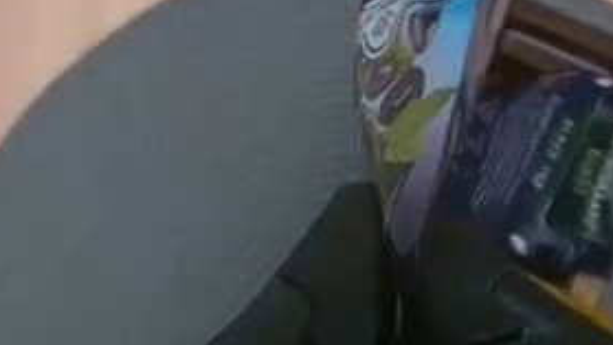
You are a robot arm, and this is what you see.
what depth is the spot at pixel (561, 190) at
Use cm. 22
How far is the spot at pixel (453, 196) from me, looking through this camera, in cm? 24
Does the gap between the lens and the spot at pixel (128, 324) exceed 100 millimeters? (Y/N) Y
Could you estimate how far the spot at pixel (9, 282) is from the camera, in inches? 12
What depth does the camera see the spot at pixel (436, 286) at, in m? 0.07
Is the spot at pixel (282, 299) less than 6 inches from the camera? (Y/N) Y
